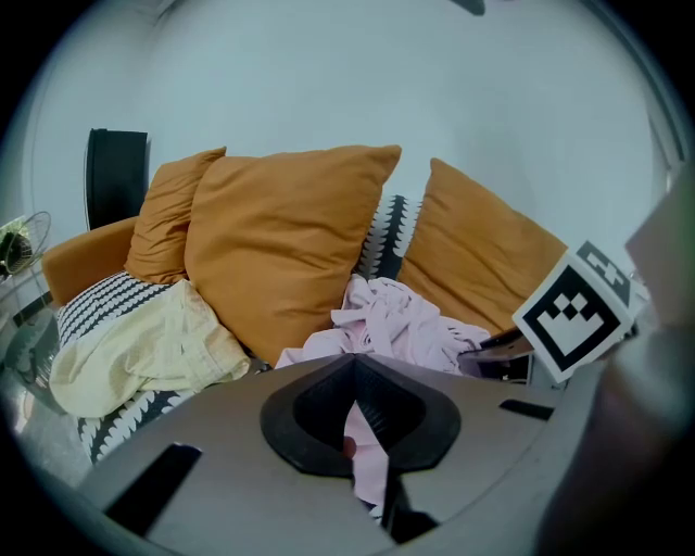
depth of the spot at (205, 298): 23 centimetres
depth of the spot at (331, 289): 21 centimetres
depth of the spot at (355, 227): 21 centimetres
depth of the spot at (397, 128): 33 centimetres
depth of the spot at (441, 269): 24 centimetres
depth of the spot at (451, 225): 23 centimetres
